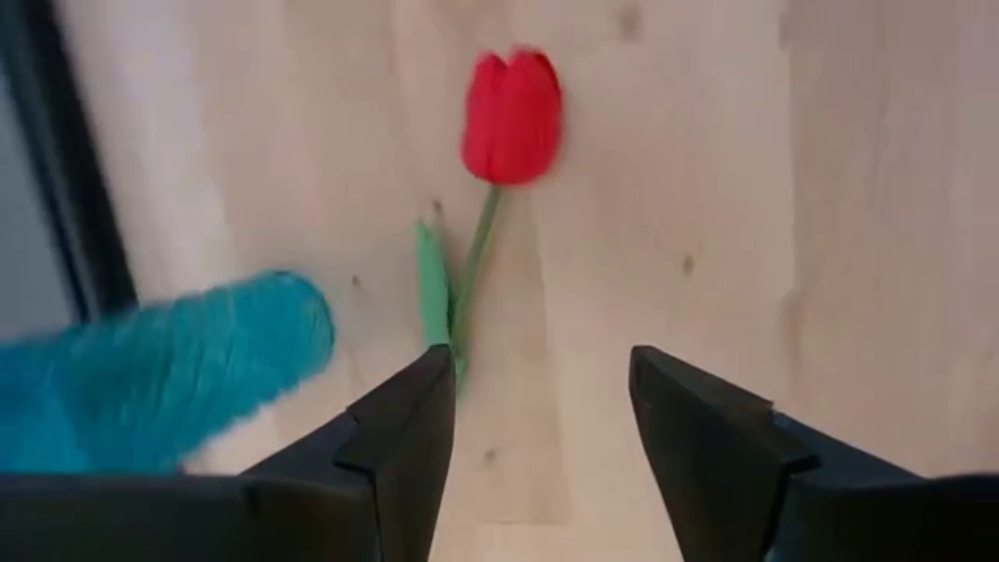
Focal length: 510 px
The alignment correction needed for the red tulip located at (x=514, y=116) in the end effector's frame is 0.7 cm to the left and 5.1 cm up.
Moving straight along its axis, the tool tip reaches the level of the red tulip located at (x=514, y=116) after 8.2 cm.
